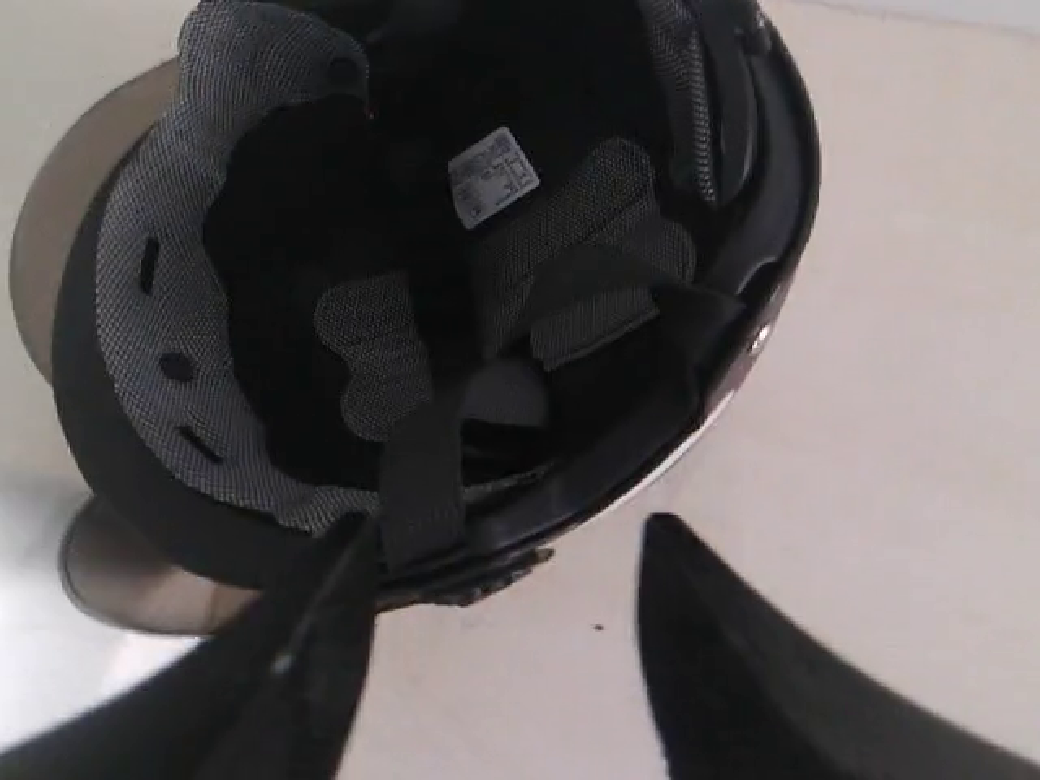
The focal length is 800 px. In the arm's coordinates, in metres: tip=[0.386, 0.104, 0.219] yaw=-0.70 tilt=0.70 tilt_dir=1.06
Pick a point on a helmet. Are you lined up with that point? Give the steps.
Helmet: at (439, 275)
Spot straight below the gripper: (587, 607)
Offset right in the picture ≈ -0.061 m
Offset up in the picture ≈ 0.137 m
Picture right, in the arm's axes = (cos(yaw), sin(yaw)) = (cos(-0.70), sin(-0.70)) = (0.765, -0.644)
Picture up, in the arm's axes = (-sin(yaw), cos(yaw)) = (0.644, 0.765)
Move = offset right · picture right + offset up · picture up = -0.061 · (0.765, -0.644) + 0.137 · (0.644, 0.765) = (0.042, 0.144) m
New position = tip + move = (0.386, 0.104) + (0.042, 0.144) = (0.428, 0.248) m
Distance to move = √(0.042² + 0.144²) = 0.150 m
Lined up (within 0.02 m)? 0.150 ≥ 0.02, so no
